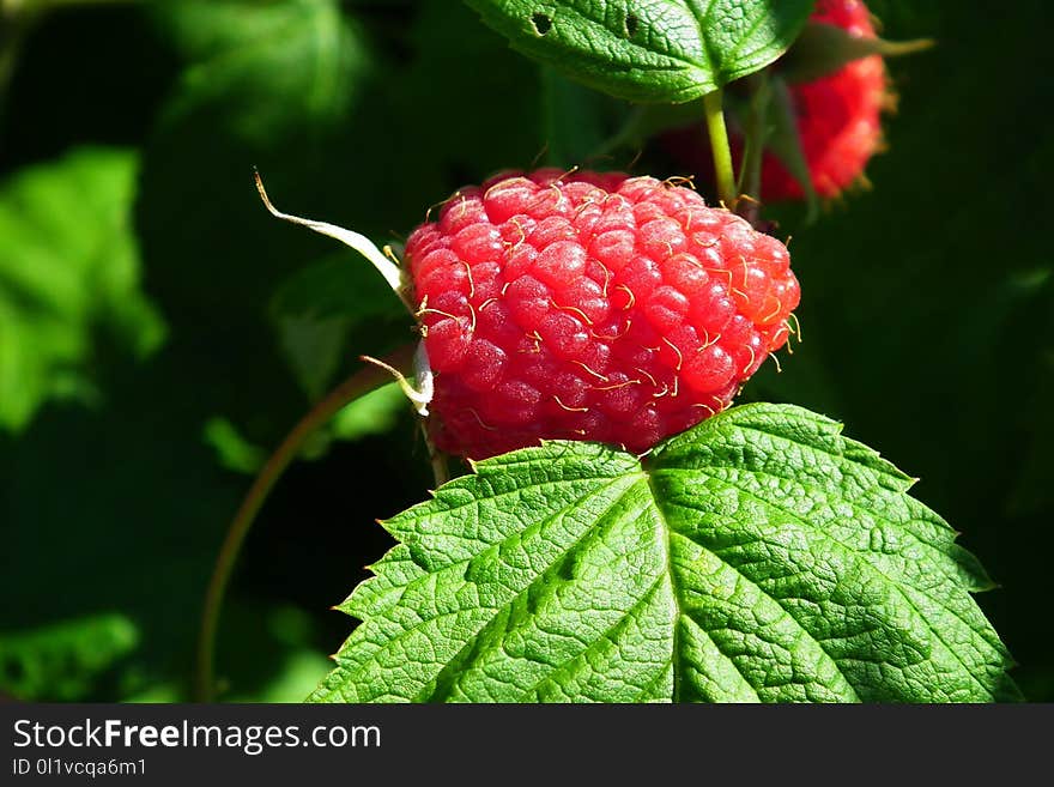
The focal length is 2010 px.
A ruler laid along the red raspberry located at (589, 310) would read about 22 mm.
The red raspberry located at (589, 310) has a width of 16 mm.
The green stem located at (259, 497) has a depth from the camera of 125 mm.
